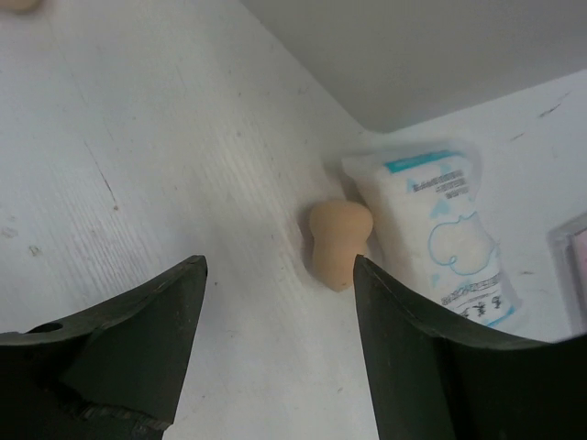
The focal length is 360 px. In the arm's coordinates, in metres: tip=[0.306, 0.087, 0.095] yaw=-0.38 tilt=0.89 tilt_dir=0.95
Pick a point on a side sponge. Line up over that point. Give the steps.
Side sponge: pixel (337, 243)
Going straight down, the gripper lands at: (248, 247)
Error right in the image ≈ 0.047 m
Error up in the image ≈ 0.005 m
Image right, in the arm's axes = (cos(yaw), sin(yaw)) = (cos(-0.38), sin(-0.38)) = (0.929, -0.371)
Image up, in the arm's axes = (-sin(yaw), cos(yaw)) = (0.371, 0.929)
Move = error right × image right + error up × image up = 0.047 × (0.929, -0.371) + 0.005 × (0.371, 0.929) = (0.046, -0.013) m
New position = tip + move = (0.306, 0.087) + (0.046, -0.013) = (0.352, 0.074) m
Distance to move = √(0.046² + (-0.013)²) = 0.048 m
Lined up before moving (within 0.02 m)? 0.048 ≥ 0.02, so no
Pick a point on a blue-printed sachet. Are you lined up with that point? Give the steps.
Blue-printed sachet: pixel (441, 238)
Going straight down, the gripper lands at: (248, 247)
Error right in the image ≈ 0.107 m
Error up in the image ≈ 0.008 m
Image right, in the arm's axes = (cos(yaw), sin(yaw)) = (cos(-0.38), sin(-0.38)) = (0.929, -0.371)
Image up, in the arm's axes = (-sin(yaw), cos(yaw)) = (0.371, 0.929)
Move = error right × image right + error up × image up = 0.107 × (0.929, -0.371) + 0.008 × (0.371, 0.929) = (0.102, -0.032) m
New position = tip + move = (0.306, 0.087) + (0.102, -0.032) = (0.408, 0.055) m
Distance to move = √(0.102² + (-0.032)²) = 0.107 m
Lined up (within 0.02 m)? 0.107 ≥ 0.02, so no
